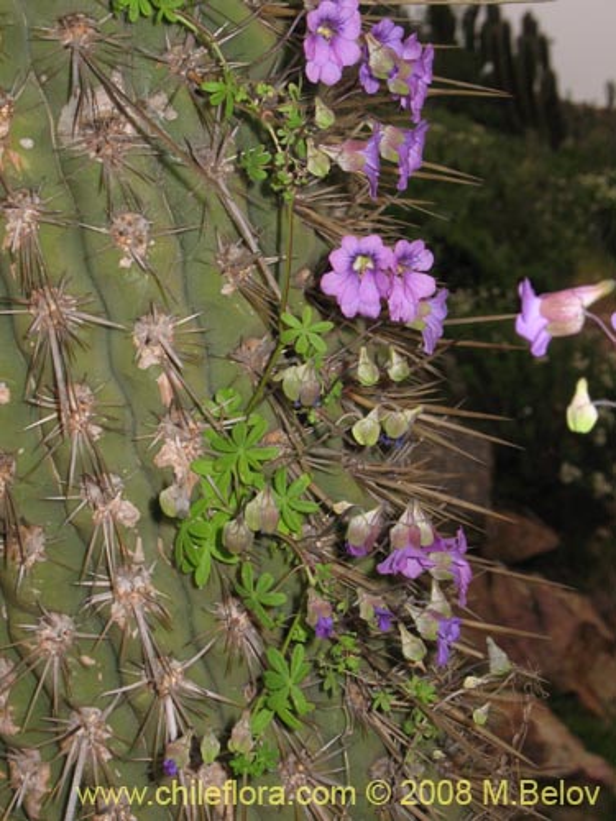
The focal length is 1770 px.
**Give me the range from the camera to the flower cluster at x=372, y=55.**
56.9cm.

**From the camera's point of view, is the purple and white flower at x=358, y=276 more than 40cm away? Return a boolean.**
True

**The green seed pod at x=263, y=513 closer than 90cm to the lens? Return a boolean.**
True

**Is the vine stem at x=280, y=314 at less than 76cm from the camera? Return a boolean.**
True

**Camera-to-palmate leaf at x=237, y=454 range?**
56.0cm.

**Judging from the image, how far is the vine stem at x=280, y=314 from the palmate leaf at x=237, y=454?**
4.7cm.

